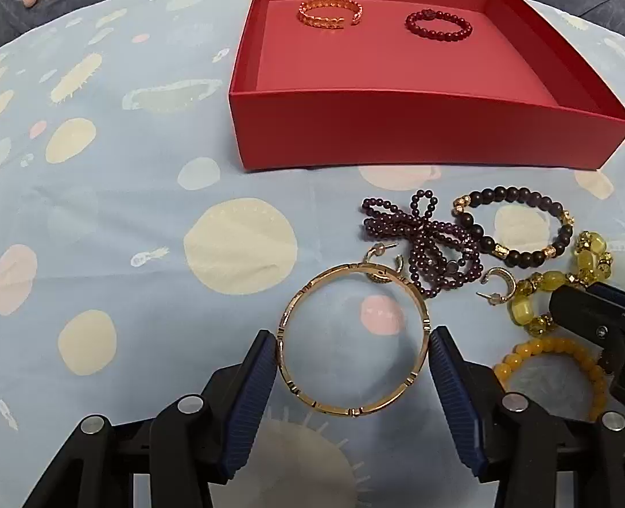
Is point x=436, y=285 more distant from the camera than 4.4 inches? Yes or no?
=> Yes.
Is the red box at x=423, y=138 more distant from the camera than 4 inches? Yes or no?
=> Yes.
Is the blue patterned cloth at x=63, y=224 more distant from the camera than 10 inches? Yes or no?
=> No.
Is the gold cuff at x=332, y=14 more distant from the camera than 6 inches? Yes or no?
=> Yes.
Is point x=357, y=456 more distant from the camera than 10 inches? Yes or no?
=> No.
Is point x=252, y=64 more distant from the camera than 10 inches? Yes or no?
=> No.
